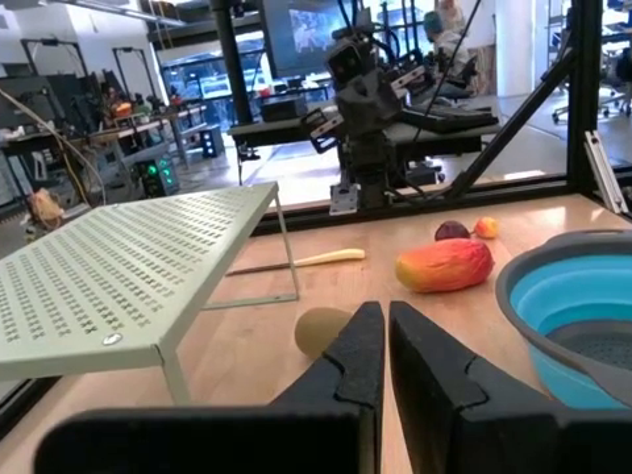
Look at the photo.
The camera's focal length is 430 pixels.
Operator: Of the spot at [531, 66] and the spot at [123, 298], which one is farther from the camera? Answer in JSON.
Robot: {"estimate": "spot at [531, 66]"}
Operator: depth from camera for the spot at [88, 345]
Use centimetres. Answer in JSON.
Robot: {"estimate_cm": 22.5}
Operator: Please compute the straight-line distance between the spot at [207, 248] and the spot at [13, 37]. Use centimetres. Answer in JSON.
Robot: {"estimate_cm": 546.5}
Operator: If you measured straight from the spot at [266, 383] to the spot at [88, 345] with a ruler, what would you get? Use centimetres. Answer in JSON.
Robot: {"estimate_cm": 21.3}
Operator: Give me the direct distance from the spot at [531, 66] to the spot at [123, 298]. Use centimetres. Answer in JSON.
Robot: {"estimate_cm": 542.0}
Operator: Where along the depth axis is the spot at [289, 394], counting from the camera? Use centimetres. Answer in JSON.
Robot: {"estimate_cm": 6.2}
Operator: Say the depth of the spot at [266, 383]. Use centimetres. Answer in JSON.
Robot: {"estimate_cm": 40.7}
